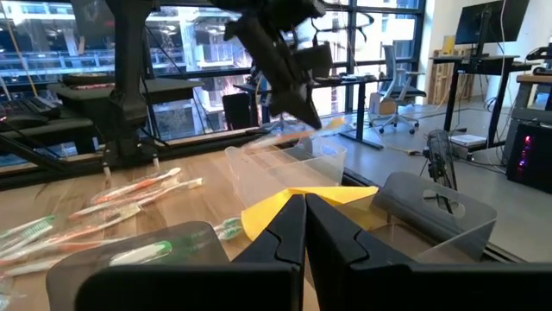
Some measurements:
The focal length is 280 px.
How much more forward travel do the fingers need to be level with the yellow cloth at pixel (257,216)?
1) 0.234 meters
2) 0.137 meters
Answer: 1
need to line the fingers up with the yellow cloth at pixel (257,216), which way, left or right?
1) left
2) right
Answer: 1
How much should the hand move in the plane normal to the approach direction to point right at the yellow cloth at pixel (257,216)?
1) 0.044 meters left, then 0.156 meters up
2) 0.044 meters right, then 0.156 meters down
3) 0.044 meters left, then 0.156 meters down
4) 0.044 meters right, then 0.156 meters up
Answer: 3
